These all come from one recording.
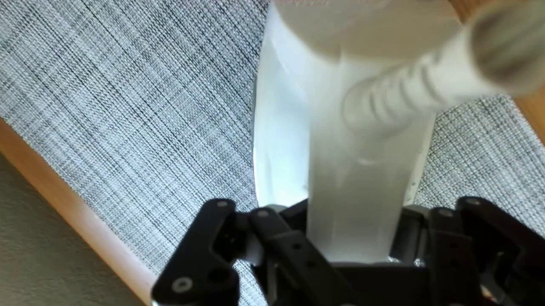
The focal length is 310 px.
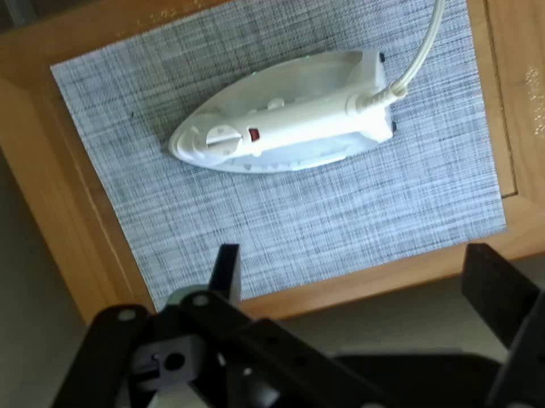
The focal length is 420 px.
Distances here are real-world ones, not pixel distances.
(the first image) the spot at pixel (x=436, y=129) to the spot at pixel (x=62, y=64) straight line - 29.5 cm
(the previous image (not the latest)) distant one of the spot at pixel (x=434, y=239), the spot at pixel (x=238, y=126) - the spot at pixel (x=238, y=126)
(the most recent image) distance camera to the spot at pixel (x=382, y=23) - 42.5 cm
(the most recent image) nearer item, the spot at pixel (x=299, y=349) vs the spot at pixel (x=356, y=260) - the spot at pixel (x=299, y=349)
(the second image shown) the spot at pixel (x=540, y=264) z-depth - 56.5 cm
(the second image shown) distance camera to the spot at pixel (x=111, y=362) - 9.0 cm
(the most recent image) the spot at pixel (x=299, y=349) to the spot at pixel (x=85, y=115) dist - 46.5 cm
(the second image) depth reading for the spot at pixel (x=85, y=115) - 47.7 cm
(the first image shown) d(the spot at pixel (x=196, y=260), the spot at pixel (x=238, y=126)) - 16.0 cm
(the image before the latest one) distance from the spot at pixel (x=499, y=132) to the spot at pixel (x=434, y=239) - 17.1 cm
